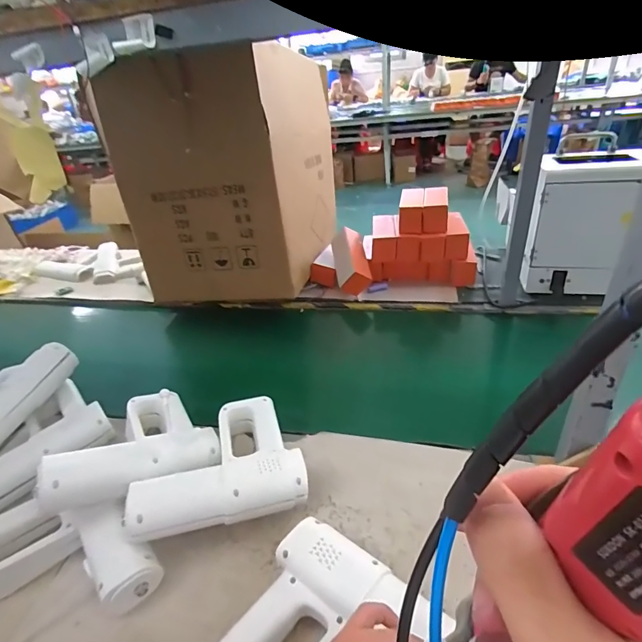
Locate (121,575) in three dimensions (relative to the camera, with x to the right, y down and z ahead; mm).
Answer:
(-217, 277, 439)

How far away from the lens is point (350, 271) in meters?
0.960

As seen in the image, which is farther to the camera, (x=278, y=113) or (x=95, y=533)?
(x=278, y=113)

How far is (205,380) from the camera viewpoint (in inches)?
40.38

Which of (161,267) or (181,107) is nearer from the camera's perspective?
(181,107)

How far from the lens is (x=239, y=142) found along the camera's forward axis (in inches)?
31.86

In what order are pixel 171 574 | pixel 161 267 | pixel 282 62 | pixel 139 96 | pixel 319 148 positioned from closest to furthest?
pixel 171 574, pixel 139 96, pixel 282 62, pixel 161 267, pixel 319 148

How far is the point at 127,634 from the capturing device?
0.430 meters

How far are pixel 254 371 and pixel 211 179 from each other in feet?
1.518

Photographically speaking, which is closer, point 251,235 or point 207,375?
point 251,235

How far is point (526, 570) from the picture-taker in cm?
11.3

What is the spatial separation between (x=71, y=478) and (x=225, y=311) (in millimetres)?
633

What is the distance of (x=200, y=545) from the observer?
491mm

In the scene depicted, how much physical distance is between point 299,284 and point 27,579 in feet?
2.260

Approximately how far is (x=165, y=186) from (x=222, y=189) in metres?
0.129

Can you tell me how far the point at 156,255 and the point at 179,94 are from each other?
354mm

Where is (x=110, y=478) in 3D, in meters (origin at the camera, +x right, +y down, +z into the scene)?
(-0.263, 0.196, 0.504)

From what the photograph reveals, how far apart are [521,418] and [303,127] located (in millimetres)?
1021

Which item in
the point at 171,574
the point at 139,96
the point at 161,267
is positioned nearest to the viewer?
the point at 171,574

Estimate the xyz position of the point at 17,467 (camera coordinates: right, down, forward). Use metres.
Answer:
(-0.435, 0.210, 0.579)

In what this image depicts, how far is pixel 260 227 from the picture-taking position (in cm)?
87.3

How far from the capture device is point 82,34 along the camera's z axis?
0.388m

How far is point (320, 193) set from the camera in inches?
44.56
